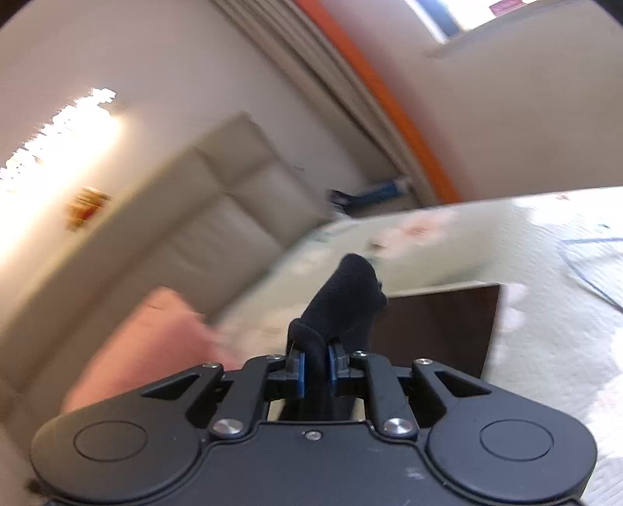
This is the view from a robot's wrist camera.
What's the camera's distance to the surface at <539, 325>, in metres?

Estimated at 0.243 metres.

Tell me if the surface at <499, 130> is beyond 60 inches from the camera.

Nope

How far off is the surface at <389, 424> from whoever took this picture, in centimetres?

Depth: 5.5 centimetres.

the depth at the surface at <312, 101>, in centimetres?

Close to 135.1 centimetres.

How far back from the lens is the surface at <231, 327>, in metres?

Looks like 0.841 metres.

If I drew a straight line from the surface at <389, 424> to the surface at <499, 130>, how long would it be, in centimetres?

approx 126.0 centimetres

